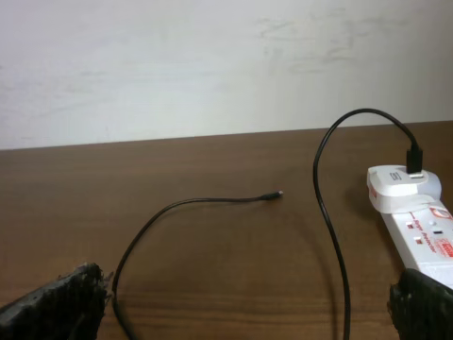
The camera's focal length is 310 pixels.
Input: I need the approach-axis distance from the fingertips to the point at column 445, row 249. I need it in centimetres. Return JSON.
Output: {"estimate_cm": 15.8}
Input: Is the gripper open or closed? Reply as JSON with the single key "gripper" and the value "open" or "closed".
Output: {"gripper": "open"}
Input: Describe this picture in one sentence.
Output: A black cable lies on a brown wooden surface against a pale wall, with one end plugged into a white adapter on a white power strip and the other end loose, while dark gripper fingers show at the lower corners.
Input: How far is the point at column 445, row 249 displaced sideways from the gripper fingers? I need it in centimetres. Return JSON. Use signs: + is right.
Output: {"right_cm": 18.1}
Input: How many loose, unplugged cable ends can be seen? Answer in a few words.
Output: One loose end.
